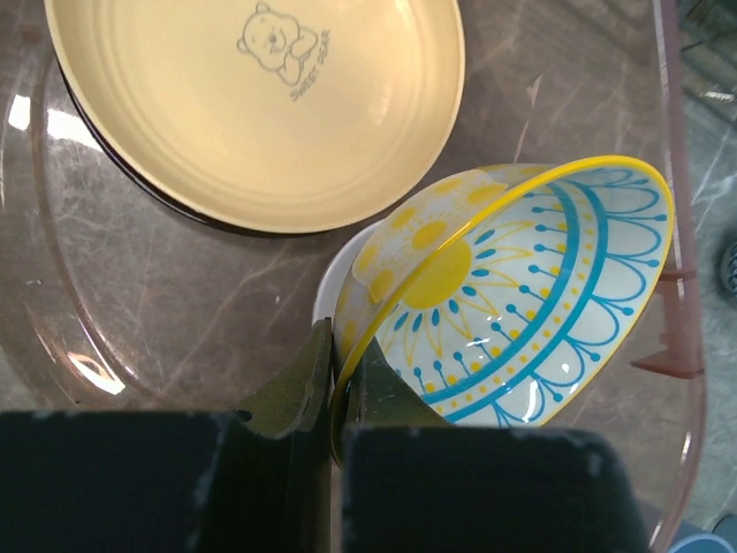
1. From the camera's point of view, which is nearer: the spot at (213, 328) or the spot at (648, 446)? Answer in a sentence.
That would be the spot at (213, 328).
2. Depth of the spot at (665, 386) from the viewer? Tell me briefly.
Roughly 41.3 cm.
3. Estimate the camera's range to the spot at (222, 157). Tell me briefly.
Depth: 22.7 cm.
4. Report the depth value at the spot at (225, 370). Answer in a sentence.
It's roughly 27.9 cm from the lens.
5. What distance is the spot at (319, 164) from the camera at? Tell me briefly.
About 24.5 cm.
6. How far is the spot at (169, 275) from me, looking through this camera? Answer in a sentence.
The depth is 26.4 cm.
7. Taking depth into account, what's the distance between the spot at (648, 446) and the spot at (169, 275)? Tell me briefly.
About 43.3 cm apart.
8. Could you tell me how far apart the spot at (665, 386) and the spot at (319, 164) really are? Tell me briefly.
Just about 38.1 cm.
